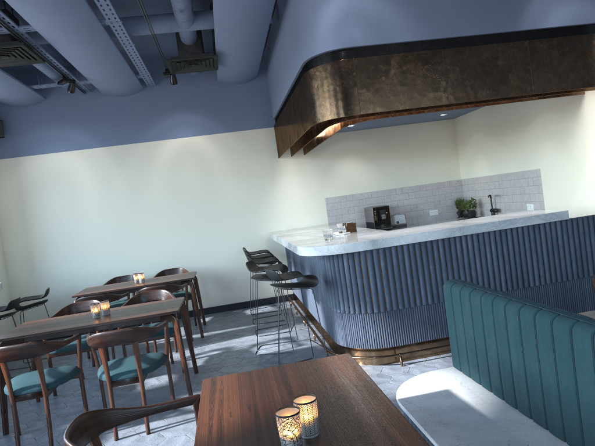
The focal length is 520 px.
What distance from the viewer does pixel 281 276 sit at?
15.6 feet

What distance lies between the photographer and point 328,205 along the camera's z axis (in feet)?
26.3

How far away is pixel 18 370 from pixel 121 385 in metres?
3.06

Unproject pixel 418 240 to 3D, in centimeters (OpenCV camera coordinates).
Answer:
(104, 15, 443)

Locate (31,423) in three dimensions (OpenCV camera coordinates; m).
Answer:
(-2.19, 1.65, 4.25)

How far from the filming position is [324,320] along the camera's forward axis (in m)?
5.28

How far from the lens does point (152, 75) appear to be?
25.0ft

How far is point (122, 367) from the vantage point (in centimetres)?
378

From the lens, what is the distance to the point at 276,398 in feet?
6.64

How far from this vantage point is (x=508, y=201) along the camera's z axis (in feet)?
23.1

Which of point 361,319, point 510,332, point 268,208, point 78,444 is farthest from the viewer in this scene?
point 268,208

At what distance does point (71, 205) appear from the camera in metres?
7.50

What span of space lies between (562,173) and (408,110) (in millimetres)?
2254

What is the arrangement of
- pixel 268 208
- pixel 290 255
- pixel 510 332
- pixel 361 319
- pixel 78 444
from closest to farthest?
pixel 78 444, pixel 510 332, pixel 361 319, pixel 290 255, pixel 268 208

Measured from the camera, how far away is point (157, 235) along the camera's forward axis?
7.68 meters

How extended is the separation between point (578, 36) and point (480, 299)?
11.9 feet

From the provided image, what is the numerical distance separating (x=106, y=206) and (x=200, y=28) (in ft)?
10.3

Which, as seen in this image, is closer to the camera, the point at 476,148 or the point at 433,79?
the point at 433,79

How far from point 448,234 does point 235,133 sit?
4282mm

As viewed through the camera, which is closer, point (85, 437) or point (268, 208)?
point (85, 437)

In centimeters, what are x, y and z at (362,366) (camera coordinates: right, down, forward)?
(57, 126, 452)

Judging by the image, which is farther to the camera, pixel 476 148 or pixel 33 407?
pixel 476 148

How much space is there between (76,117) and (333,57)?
4.54 meters
